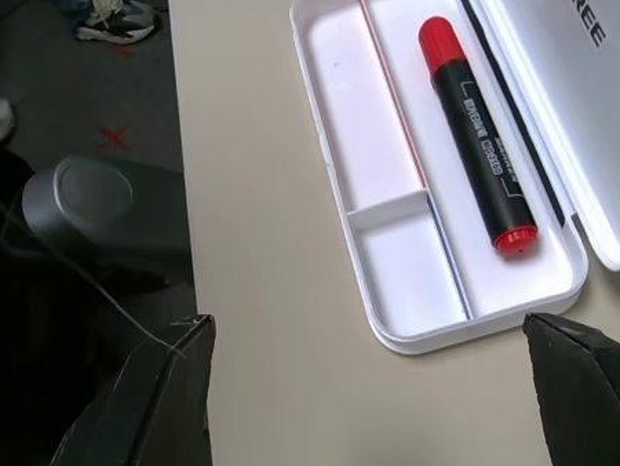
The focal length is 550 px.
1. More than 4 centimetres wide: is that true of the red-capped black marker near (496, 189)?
No
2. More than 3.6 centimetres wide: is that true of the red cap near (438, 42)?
No
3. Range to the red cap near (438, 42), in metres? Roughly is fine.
0.25 metres
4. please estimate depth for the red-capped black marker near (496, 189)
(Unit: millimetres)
216 millimetres
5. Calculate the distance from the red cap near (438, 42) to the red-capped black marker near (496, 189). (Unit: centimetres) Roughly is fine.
8 centimetres
